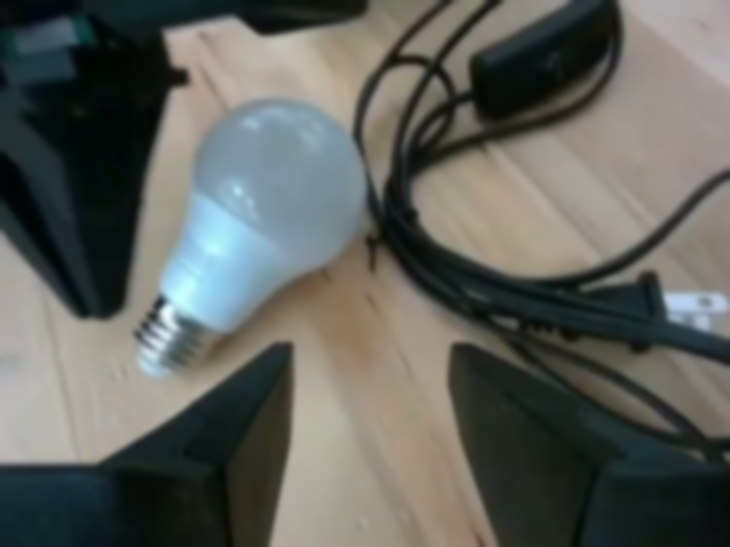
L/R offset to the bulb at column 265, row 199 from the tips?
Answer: left by 2.8cm
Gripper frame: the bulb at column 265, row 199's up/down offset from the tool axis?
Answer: up by 2.9cm
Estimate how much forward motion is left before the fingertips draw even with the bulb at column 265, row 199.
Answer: 3.9cm
